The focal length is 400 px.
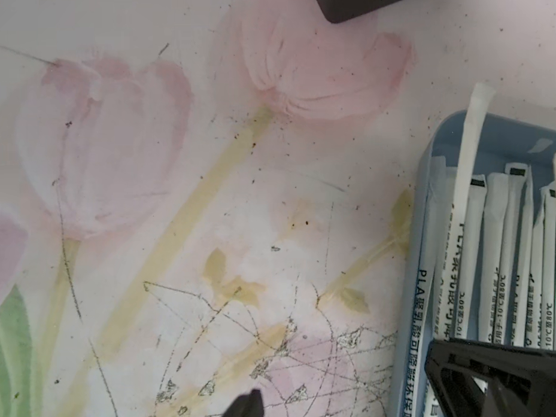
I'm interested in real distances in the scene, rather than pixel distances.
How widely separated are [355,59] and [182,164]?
0.125m

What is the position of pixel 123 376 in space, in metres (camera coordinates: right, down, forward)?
(-0.076, 0.082, 0.241)

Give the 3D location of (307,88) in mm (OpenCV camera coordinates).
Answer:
(21, -72, 258)

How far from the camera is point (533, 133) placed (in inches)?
8.38

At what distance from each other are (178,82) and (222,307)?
5.03 inches

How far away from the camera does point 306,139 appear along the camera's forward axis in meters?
0.254

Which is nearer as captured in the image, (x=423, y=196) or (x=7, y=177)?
(x=423, y=196)

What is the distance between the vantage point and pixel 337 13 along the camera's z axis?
249 mm

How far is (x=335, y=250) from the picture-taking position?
0.802 ft

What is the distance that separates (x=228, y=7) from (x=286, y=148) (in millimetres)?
94

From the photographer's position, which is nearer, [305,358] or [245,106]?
[305,358]

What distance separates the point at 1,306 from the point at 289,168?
160mm

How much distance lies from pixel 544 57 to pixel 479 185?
113 millimetres

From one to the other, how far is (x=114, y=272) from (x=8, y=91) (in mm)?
112

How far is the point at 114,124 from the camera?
26.0 centimetres

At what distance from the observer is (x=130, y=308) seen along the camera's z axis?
0.807 ft

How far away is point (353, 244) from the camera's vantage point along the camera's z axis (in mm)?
244

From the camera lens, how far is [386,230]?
0.244 metres

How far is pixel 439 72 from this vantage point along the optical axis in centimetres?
25.7

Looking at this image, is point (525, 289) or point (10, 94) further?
point (10, 94)

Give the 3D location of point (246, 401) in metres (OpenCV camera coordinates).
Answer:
(-0.005, 0.036, 0.086)
